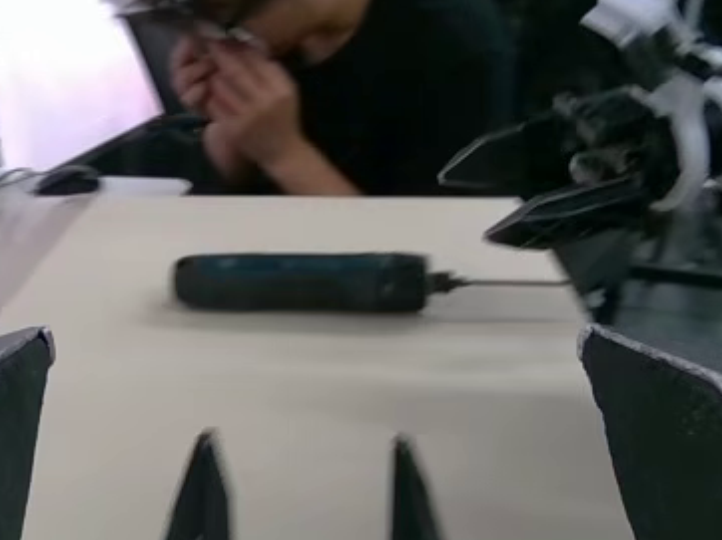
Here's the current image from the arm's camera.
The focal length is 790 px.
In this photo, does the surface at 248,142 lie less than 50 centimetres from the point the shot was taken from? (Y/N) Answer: N.
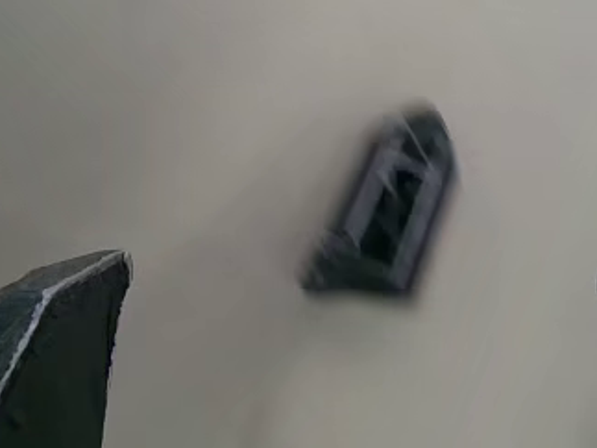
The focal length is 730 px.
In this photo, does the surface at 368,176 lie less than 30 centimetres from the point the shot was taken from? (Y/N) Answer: Y.
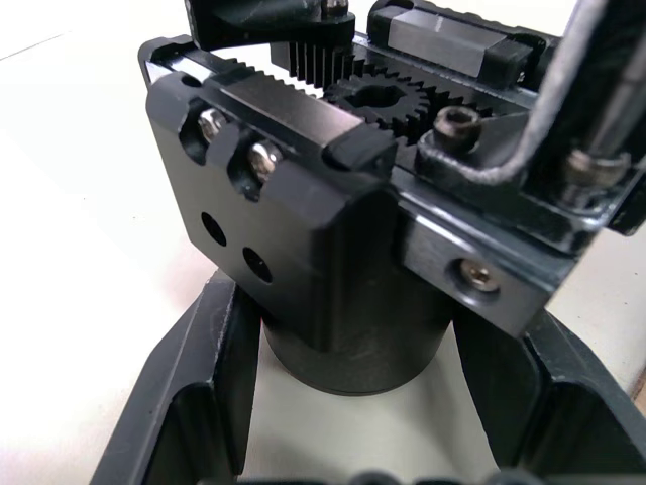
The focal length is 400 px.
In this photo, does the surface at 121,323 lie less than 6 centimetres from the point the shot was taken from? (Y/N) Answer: N.
